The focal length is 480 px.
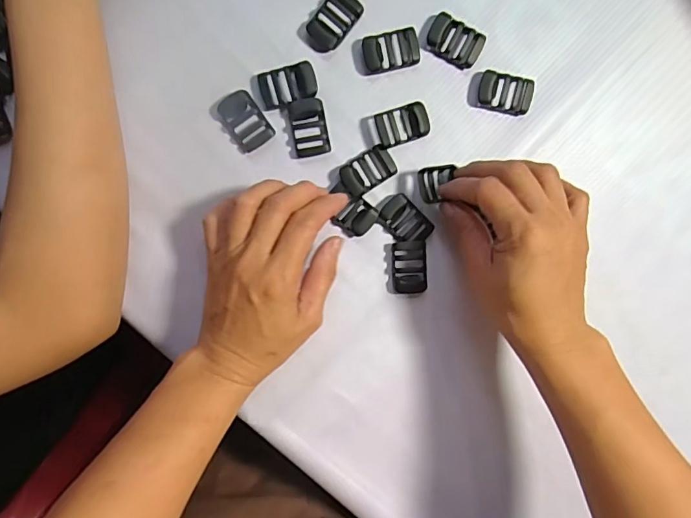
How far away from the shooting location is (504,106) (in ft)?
1.11

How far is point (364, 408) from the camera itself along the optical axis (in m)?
0.36

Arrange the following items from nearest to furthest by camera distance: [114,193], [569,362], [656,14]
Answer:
[569,362], [114,193], [656,14]

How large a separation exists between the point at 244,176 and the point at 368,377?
17.4cm

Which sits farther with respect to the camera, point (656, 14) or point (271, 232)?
point (656, 14)

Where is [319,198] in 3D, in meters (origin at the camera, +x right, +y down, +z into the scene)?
(-0.016, -0.039, 0.303)

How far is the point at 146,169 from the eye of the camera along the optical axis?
1.090ft

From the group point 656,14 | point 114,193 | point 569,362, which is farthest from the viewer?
point 656,14

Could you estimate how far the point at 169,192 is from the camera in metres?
0.34

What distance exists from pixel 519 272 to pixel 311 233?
0.12 metres

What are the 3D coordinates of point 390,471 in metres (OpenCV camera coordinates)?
(0.035, 0.165, 0.370)

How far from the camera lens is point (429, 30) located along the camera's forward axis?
325mm

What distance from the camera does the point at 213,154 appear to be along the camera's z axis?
1.097ft

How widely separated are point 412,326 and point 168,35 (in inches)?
10.48

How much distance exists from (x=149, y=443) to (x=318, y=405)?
13.4cm

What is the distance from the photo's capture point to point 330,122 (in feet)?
1.10

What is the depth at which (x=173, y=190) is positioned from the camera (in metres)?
0.34

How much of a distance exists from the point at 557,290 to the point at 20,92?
33.1 cm

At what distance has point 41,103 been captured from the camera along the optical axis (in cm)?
27.8

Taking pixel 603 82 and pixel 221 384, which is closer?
pixel 221 384

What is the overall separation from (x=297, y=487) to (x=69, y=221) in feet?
0.99

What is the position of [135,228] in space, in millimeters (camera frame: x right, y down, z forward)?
(-149, -22, 338)

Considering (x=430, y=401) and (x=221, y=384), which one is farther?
(x=430, y=401)
